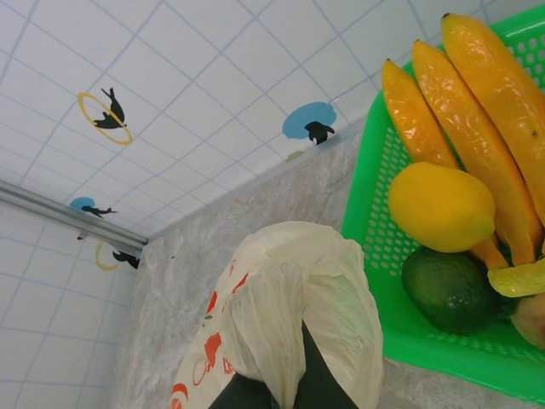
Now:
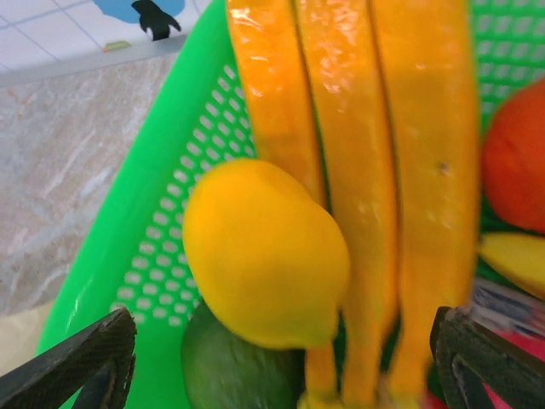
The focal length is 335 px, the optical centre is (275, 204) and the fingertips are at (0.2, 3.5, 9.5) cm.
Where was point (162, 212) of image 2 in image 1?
[375, 204]
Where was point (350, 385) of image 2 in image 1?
[517, 260]
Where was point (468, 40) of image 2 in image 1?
[521, 69]
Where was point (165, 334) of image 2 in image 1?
[389, 280]
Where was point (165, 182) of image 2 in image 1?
[373, 188]
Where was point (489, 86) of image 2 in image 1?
out of view
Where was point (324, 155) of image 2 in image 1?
[457, 155]
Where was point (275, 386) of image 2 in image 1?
[469, 274]
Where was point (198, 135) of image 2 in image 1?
[384, 164]
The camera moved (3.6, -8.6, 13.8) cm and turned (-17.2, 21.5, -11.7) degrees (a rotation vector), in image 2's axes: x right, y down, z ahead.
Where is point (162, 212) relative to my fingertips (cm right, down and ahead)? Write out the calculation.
Match in image 1: (375, 204)
Lens distortion: small
Corrected for the turn = (375, 204) rotated by (17.2, -21.5, 11.7) degrees = (256, 110)
Shift in y = 110 - 212 = -102 px
Pixels from centre = 110 - 204 = -94 px
Depth = (focal length * move down - pixels from centre * move ahead) / shift = (335 * (-8.6) - (-94) * 13.8) / (-102) = (-2881 - (-1297.2)) / (-102) = -1583.8 / (-102) = 15.5 cm
Right of the camera = (x - centre x) * depth / focal length = (162 - 275) * 15.5 / 335 = -5.2 cm
Down from the camera = (y - centre y) * depth / focal length = (212 - 204) * 15.5 / 335 = 0.4 cm
Offset = (right, down, depth) - fingertips = (-5.2, 0.4, 15.5) - (0.2, 3.5, 9.5) = (-5.4, -3.1, 6.0) cm
Between the fingers? no
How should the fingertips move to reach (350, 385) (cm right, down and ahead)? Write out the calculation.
Match in image 1: (517, 260)
Lens distortion: small
Corrected for the turn = (517, 260) rotated by (17.2, -21.5, 11.7) degrees = (355, 186)
Shift in y = 186 - 385 = -199 px
Pixels from centre = 186 - 204 = -18 px
Depth = (focal length * move down - pixels from centre * move ahead) / shift = (335 * (-8.6) - (-18) * 13.8) / (-199) = (-2881 - (-248.4)) / (-199) = -2632.6 / (-199) = 13.2 cm
Right of the camera = (x - centre x) * depth / focal length = (350 - 275) * 13.2 / 335 = 3.0 cm
Down from the camera = (y - centre y) * depth / focal length = (385 - 204) * 13.2 / 335 = 7.1 cm
Offset = (right, down, depth) - fingertips = (3.0, 7.1, 13.2) - (0.2, 3.5, 9.5) = (2.8, 3.6, 3.7) cm
Between the fingers? no
